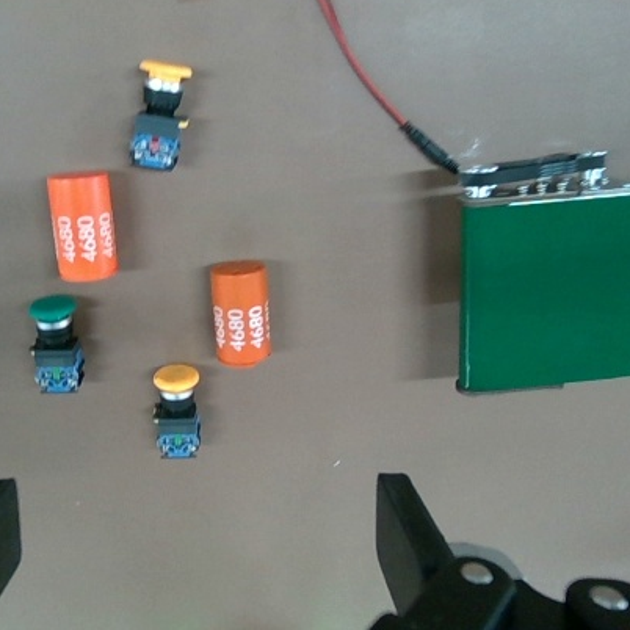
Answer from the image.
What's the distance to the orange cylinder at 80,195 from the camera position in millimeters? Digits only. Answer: 456
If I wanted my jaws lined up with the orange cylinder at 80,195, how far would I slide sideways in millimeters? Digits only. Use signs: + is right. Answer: -110
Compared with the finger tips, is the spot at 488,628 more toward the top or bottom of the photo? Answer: bottom
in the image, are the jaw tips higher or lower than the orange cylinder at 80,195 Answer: lower
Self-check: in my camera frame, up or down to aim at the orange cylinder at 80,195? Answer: up
